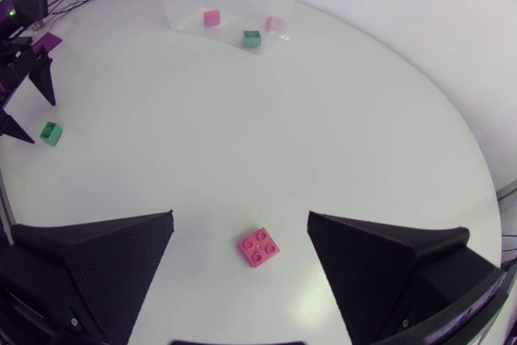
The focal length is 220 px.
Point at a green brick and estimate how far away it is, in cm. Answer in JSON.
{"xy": [253, 39], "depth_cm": 35.6}
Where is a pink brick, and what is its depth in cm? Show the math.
Position in the image: (258, 248)
Edges: (245, 256), (271, 239)
Apparent span = sqrt((271 - 245)^2 + (256 - 239)^2) = 31 px
Actual span ≈ 3.1 cm
Distance = focal length * actual span / apparent span = 220 * 3.1 / 31 = 22.0 cm
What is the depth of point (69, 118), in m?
0.284
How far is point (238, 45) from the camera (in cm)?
37.7
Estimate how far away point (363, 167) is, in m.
0.280
